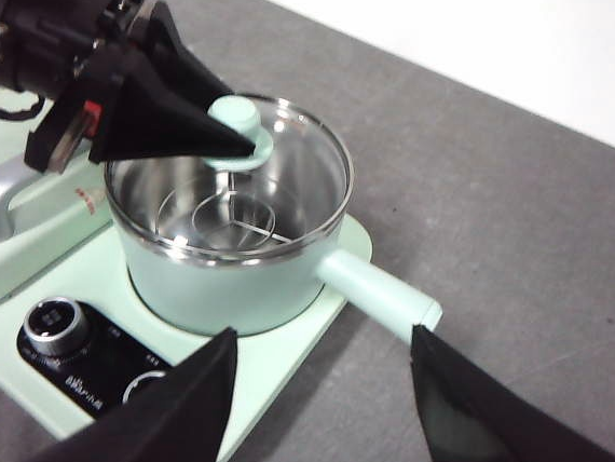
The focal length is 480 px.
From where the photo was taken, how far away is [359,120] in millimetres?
603

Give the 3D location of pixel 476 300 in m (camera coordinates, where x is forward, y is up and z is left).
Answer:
(0.445, -0.064, -0.156)

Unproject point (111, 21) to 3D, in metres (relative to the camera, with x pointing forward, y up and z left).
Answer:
(0.247, 0.105, 0.098)

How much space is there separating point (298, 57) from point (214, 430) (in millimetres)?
642

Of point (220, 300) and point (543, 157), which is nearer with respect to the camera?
point (220, 300)

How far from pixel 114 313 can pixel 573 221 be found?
1.531ft

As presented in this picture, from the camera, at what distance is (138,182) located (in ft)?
1.11

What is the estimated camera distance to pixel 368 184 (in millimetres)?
530

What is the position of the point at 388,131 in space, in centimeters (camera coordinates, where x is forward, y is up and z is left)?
(59.5, 12.3, -10.0)

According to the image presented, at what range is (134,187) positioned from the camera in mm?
333

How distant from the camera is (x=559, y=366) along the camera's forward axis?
0.41 metres

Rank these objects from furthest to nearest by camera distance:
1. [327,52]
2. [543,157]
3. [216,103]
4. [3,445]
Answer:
[327,52] → [543,157] → [3,445] → [216,103]

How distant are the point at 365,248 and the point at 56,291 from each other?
0.25 metres

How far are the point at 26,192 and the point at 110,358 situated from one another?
0.429ft

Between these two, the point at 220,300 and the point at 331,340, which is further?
the point at 331,340

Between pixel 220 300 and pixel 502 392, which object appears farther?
pixel 220 300

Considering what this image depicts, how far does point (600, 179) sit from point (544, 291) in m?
0.21

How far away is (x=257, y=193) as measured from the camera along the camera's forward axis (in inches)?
14.00

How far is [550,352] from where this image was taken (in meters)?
0.42

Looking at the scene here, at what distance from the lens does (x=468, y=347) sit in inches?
16.28

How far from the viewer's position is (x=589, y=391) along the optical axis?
0.40m

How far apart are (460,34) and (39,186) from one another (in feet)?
1.79

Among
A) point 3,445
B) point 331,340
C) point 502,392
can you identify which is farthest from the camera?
point 331,340
